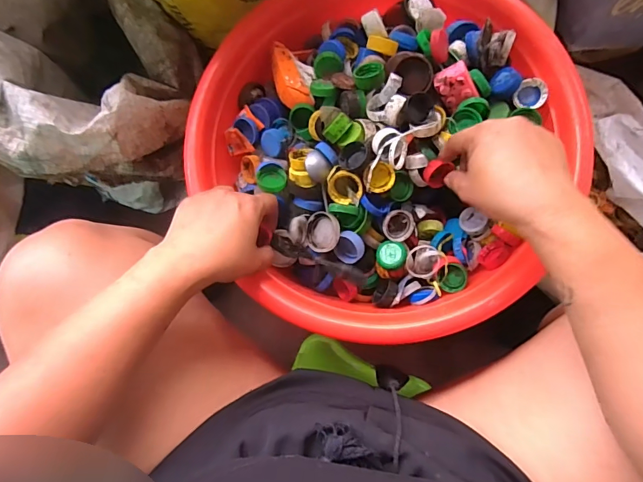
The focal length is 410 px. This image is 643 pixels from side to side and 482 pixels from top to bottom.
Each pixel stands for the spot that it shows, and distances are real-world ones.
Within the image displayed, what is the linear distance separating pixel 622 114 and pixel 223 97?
546 mm

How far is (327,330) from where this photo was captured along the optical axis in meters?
0.38

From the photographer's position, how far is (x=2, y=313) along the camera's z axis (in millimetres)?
336

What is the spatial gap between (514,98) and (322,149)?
0.666 ft

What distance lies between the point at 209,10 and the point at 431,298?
42.3cm

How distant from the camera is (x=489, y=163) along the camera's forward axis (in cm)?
30.9

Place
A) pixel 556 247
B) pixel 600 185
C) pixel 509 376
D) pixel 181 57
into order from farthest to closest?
pixel 600 185
pixel 181 57
pixel 509 376
pixel 556 247

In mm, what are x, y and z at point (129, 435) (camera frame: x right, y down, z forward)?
(-153, 154, 330)

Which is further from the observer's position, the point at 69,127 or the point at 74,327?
the point at 69,127

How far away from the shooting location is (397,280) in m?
0.43

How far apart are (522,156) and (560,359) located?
0.607ft

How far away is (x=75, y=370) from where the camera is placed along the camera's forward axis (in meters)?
0.28

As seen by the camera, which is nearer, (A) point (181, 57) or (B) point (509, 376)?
(B) point (509, 376)

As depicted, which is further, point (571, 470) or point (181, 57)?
point (181, 57)

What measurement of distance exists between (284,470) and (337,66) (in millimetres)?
377

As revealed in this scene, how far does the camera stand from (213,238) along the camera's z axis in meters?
0.33

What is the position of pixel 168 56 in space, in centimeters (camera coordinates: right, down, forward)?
(-19.3, -23.3, 51.6)

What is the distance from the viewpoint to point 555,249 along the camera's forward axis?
11.18 inches

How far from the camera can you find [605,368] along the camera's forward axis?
26.8 cm

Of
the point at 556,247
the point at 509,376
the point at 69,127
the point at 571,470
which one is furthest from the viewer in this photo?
the point at 69,127

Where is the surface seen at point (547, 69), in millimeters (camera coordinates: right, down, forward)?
(226, -172, 410)

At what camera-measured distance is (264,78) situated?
1.568 feet

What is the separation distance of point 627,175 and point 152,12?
0.66m
